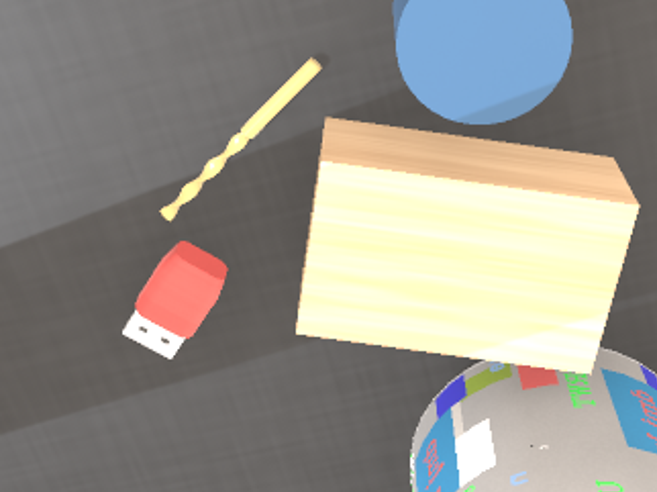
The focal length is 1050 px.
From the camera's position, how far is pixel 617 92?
23.8cm

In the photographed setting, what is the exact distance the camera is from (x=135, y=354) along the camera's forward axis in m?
0.276

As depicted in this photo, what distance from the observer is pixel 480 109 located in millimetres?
212

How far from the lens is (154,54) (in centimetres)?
23.7

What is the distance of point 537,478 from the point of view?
224 mm

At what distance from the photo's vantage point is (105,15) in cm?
23.3

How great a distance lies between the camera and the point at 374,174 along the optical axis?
22.1 centimetres

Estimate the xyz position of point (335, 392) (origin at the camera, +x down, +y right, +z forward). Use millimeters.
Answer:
(38, 2, 279)

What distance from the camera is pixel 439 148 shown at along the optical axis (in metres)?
0.235

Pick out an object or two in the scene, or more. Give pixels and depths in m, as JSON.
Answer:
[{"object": "plug", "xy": [176, 299], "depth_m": 0.255}, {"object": "block", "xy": [464, 246], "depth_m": 0.228}, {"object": "cylinder", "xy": [480, 27], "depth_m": 0.204}]
